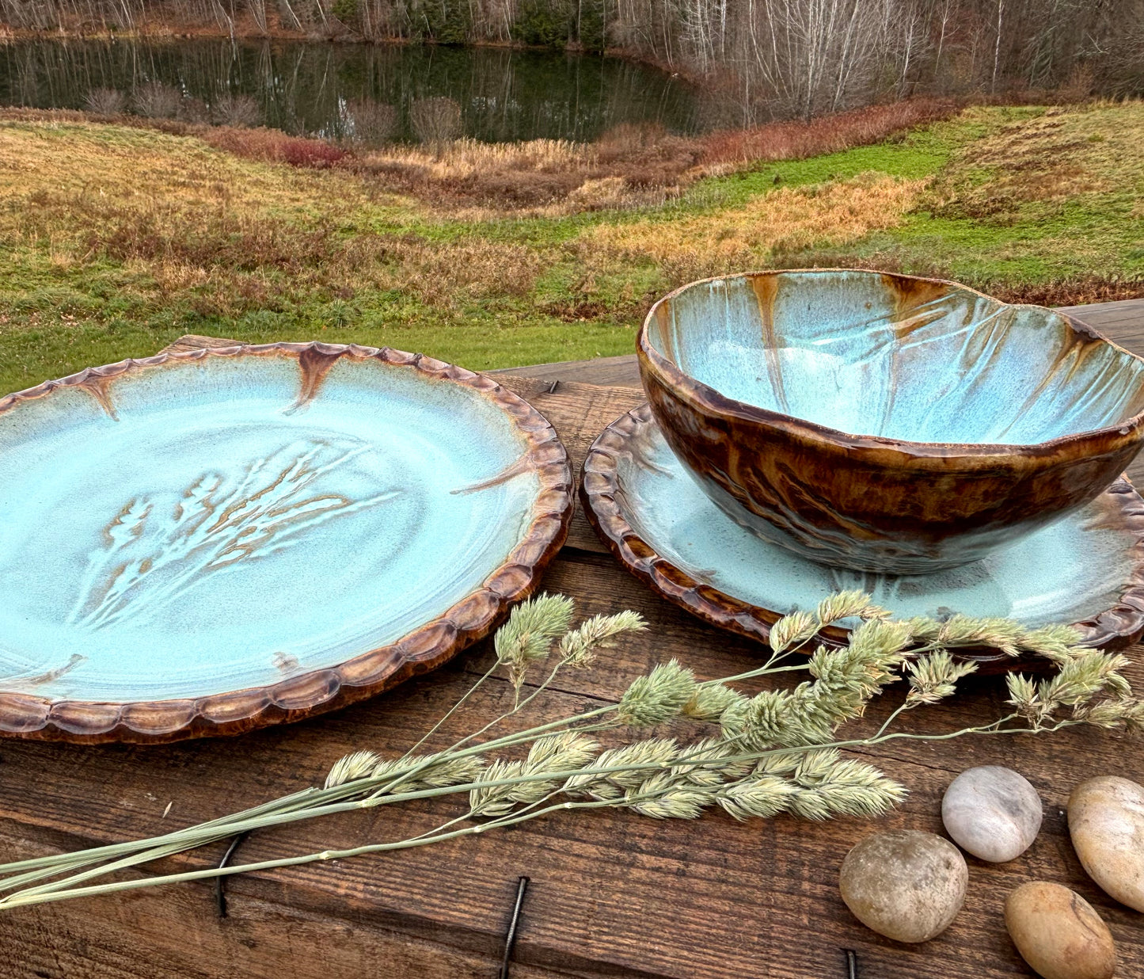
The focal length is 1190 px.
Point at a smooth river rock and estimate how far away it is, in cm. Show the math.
Position in the image: (904, 883)
Edge pixels: (838, 878), (964, 889)
Apparent span = √((964 − 838)² + (889 − 878)²) = 126 px
True span ≈ 4.5 cm
Distance = focal length × true span / apparent span = 1190 × 4.5 / 126 = 42.5 cm
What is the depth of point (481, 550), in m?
0.531
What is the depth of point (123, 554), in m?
0.539
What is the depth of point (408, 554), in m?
0.536
